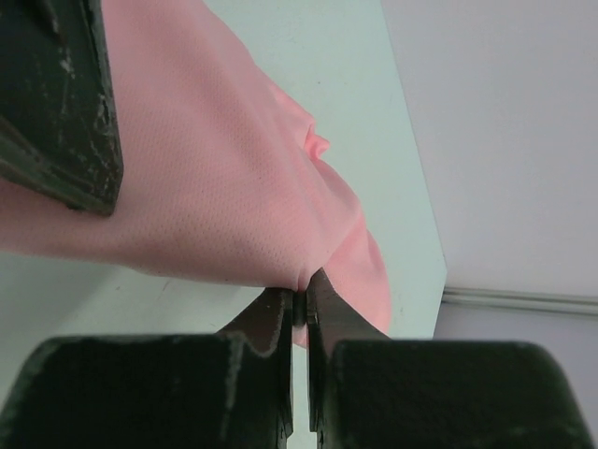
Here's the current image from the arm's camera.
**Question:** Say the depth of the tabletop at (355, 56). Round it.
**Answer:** Approx. 41 centimetres

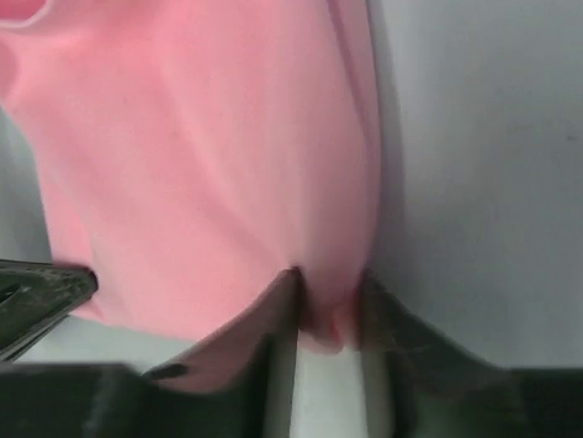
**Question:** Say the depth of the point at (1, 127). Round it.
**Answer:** Approx. 32 centimetres

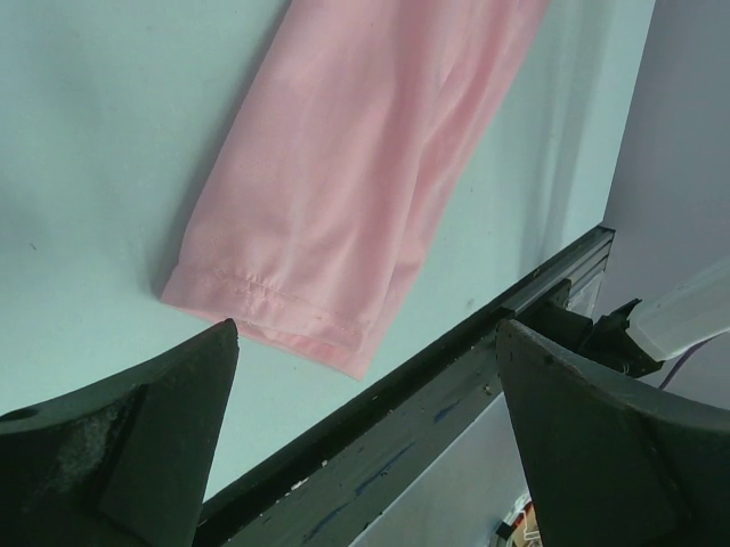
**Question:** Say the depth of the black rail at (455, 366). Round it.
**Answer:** Approx. 46 centimetres

